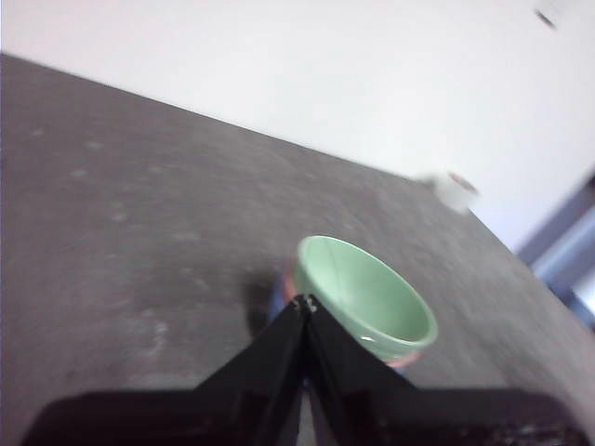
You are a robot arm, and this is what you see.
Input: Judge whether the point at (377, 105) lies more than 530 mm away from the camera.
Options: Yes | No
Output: Yes
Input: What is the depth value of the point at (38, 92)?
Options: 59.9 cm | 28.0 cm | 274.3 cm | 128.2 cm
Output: 59.9 cm
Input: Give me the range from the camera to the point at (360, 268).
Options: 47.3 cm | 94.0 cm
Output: 47.3 cm
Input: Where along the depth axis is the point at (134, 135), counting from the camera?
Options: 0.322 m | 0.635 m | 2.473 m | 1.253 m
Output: 0.635 m
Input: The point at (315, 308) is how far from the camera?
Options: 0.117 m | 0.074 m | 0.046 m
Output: 0.117 m
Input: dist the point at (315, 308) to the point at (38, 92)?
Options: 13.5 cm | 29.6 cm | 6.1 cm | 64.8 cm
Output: 64.8 cm
